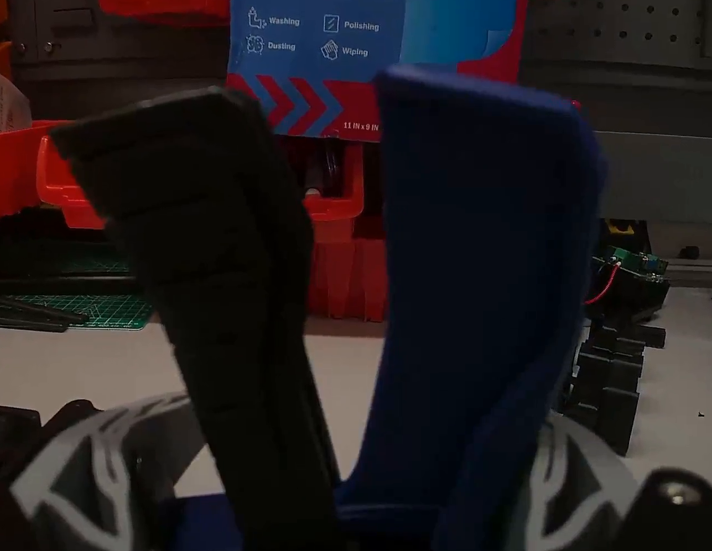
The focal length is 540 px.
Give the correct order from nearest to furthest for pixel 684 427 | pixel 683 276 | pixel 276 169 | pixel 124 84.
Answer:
1. pixel 276 169
2. pixel 684 427
3. pixel 124 84
4. pixel 683 276

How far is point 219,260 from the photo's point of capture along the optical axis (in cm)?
7.0

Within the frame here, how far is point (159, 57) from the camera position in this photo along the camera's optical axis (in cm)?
51.9

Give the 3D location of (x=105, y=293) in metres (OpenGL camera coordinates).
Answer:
(-0.235, -0.019, -0.490)

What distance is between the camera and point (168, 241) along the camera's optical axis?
0.069m

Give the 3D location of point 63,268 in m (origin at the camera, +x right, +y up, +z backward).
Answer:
(-0.294, 0.005, -0.518)

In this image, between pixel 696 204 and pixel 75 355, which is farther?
pixel 696 204

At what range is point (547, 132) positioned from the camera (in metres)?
0.066

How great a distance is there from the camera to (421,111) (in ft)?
0.218

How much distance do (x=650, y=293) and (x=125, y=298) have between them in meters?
0.467

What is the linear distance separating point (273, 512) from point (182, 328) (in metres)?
0.038

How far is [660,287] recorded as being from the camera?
1.540 ft

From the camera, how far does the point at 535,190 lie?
0.228ft

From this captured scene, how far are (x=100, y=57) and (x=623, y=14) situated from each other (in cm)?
52.4

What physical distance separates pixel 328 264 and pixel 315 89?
0.156m

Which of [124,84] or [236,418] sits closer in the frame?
[236,418]

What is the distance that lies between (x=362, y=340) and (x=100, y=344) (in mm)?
200

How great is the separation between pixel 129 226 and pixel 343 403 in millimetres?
279

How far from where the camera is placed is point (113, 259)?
56.1cm

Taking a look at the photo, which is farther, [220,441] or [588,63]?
[588,63]

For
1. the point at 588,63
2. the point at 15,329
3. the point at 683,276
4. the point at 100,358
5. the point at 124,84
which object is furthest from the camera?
the point at 683,276

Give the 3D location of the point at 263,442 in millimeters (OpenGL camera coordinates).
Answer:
(-14, -26, -83)

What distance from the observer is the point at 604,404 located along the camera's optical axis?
11.13 inches
